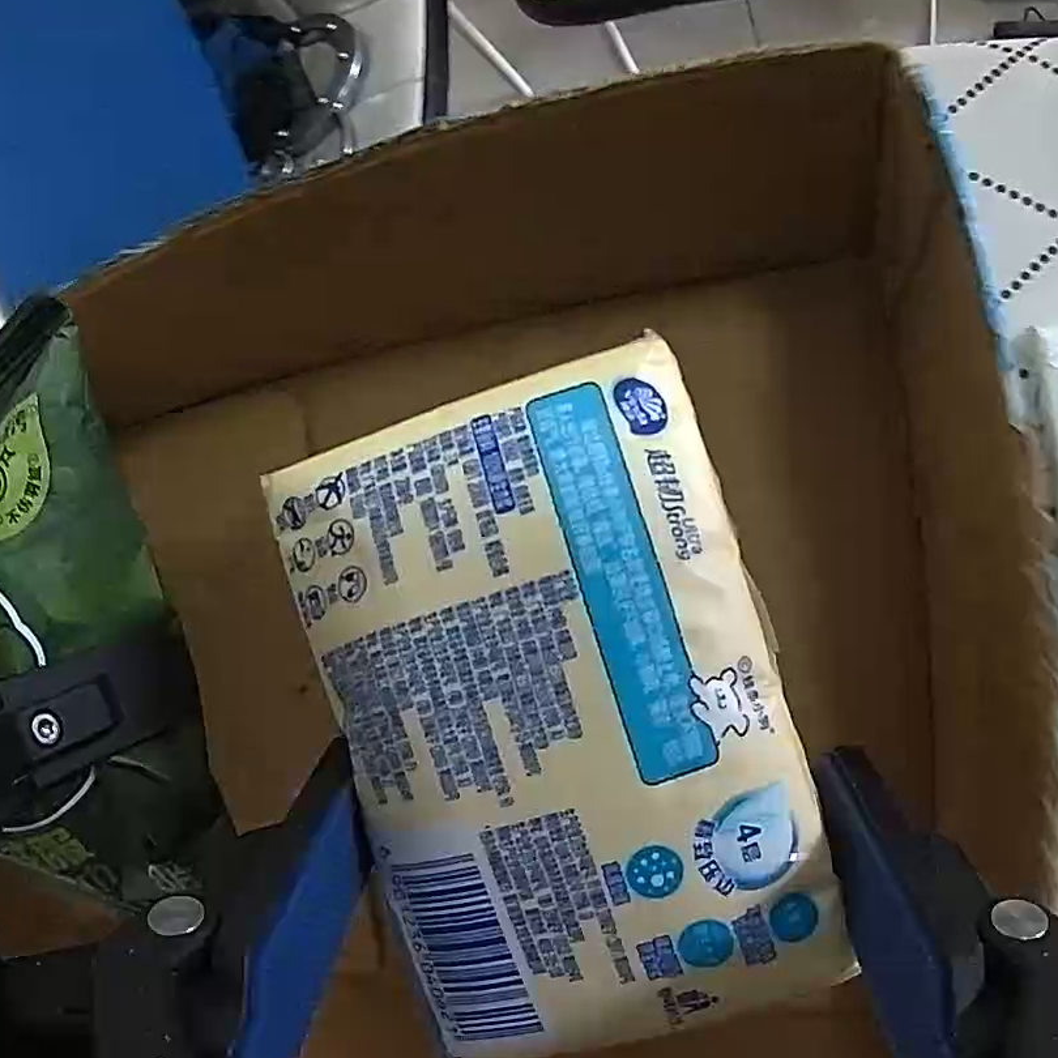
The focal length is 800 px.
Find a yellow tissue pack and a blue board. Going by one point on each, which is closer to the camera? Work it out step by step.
Yellow tissue pack: at (517, 576), depth ≈ 9.8 cm
Blue board: at (60, 99), depth ≈ 50.6 cm
Depths: 9.8 < 50.6
Closer: yellow tissue pack
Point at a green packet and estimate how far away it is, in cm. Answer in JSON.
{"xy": [16, 553], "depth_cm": 11.7}
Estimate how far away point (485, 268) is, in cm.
21.1
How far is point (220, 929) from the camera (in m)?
0.07
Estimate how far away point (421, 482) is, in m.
0.10
